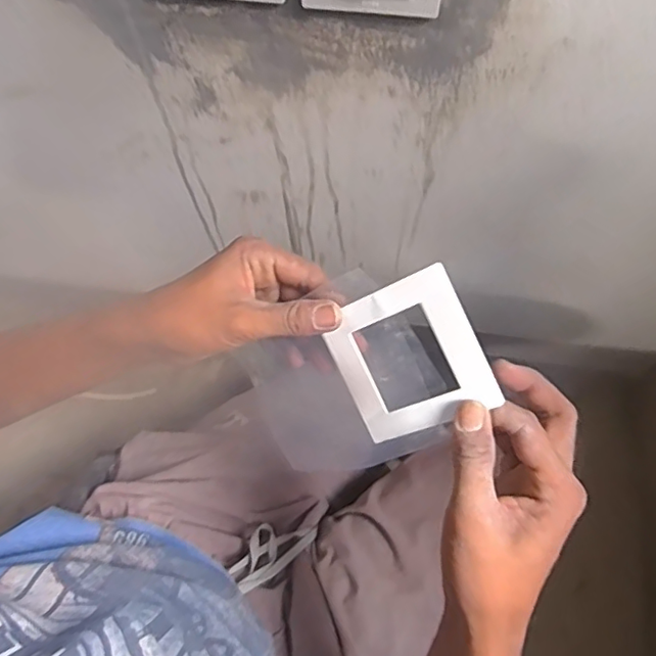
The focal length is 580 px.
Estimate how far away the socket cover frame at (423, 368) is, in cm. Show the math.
Endpoints: (381, 288), (444, 424)
Real span ≈ 8.8 cm
Span in the image = √((444 - 381)² + (424 - 288)²) = 150 px
Depth = focal length × real span / span in the image = 580 × 8.8 / 150 = 34.0 cm
